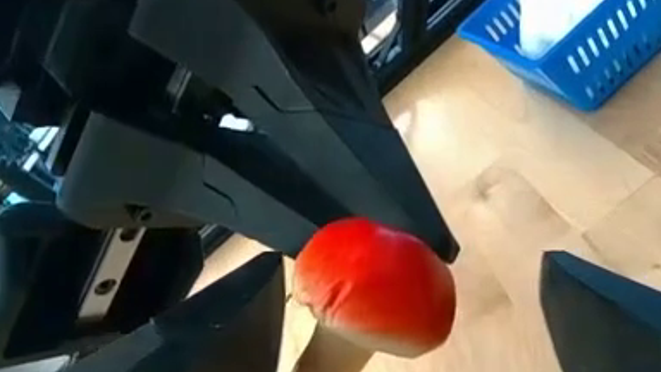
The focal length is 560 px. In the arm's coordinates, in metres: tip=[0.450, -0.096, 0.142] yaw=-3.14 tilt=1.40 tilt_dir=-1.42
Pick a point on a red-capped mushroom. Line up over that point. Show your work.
Red-capped mushroom: pixel (372, 285)
Spot straight below the gripper: (424, 279)
Gap right in the image: about 0.003 m
Gap up in the image: about -0.018 m
Image right, in the arm's axes = (cos(yaw), sin(yaw)) = (cos(-3.14), sin(-3.14)) = (-1.000, -0.002)
Image up, in the arm's axes = (-sin(yaw), cos(yaw)) = (0.002, -1.000)
Move = gap right * image right + gap up * image up = 0.003 * (-1.000, -0.002) + (-0.018) * (0.002, -1.000) = (-0.003, 0.018) m
Goal = tip + move = (0.450, -0.096) + (-0.003, 0.018) = (0.447, -0.078) m
Distance to move = sqrt((-0.003)^2 + 0.018^2) = 0.018 m
Lined up before the move (within 0.02 m)? 0.018 < 0.02, so yes
